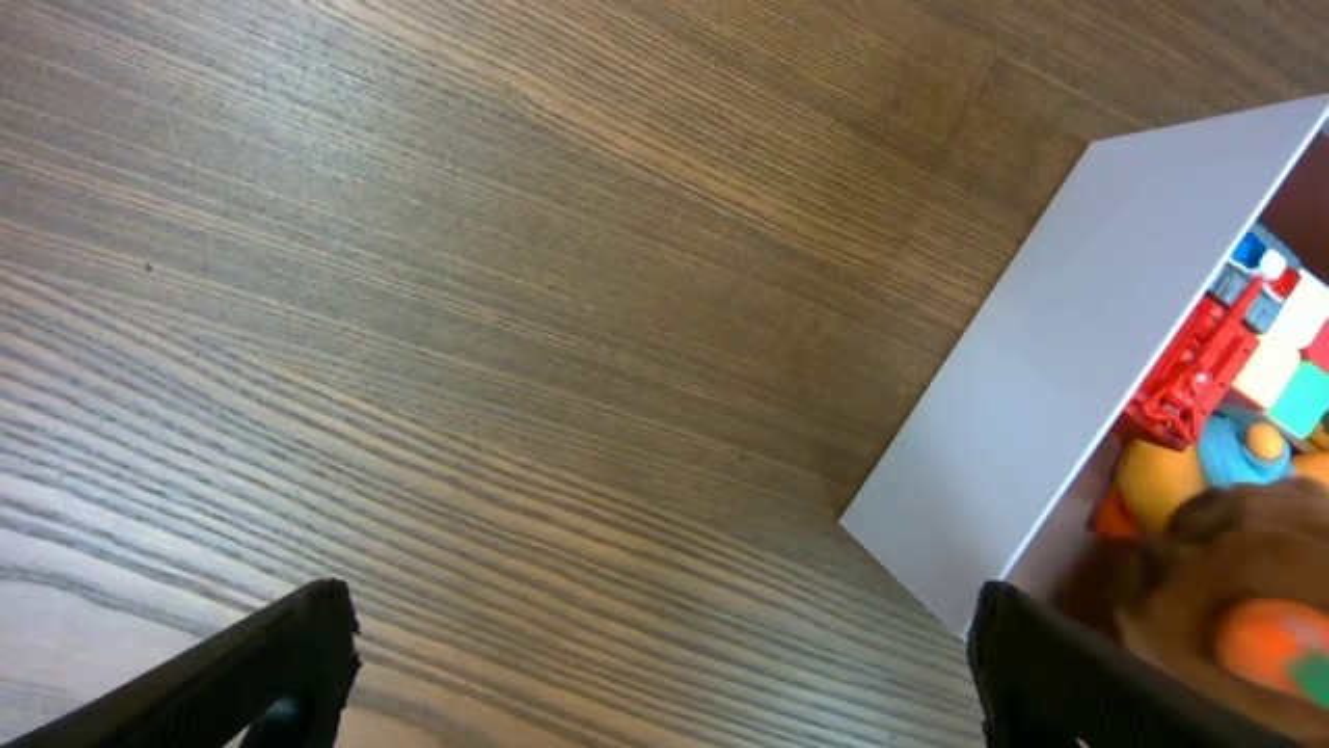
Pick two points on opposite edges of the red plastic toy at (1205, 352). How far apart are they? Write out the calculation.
True span ≈ 6.0 cm
Endpoints: (1150, 439), (1254, 277)
Span in pixels = √((1254 − 1150)² + (439 − 277)²) = 193 px
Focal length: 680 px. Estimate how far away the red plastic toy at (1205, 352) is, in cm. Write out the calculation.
Depth = focal length × true span / span in pixels = 680 × 6.0 / 193 = 21.1 cm
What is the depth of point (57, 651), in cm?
25.3
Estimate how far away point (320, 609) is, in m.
0.09
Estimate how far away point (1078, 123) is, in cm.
27.4
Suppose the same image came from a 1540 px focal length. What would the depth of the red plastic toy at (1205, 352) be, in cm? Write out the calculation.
Depth = focal length × true span / span in pixels = 1540 × 6.0 / 193 = 47.9 cm
